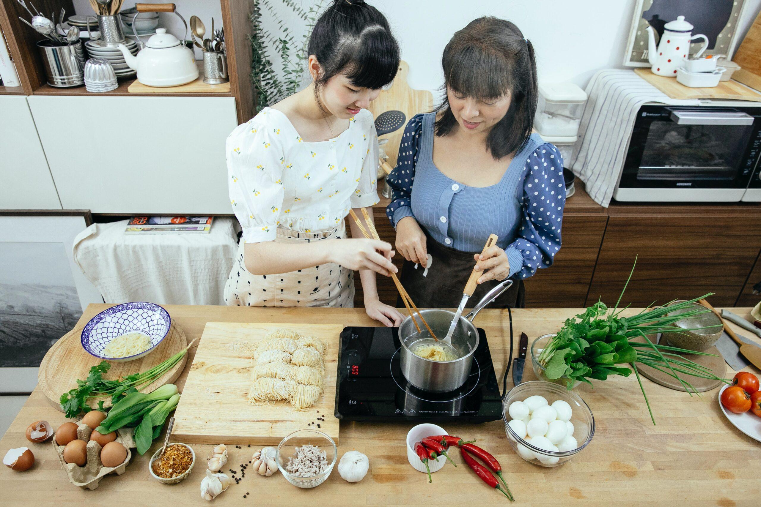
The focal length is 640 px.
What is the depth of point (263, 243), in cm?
119.5
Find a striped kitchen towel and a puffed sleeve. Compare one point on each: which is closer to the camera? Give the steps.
Striped kitchen towel: at (611, 128), depth ≈ 198.0 cm
Puffed sleeve: at (539, 213), depth ≈ 133.4 cm
Depths: 133.4 < 198.0
Answer: puffed sleeve
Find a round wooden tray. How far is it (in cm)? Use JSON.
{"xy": [81, 361], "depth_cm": 123.8}
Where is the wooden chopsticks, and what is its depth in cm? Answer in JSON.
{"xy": [393, 276], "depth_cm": 117.8}
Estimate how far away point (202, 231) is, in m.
1.94
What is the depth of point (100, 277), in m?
1.94
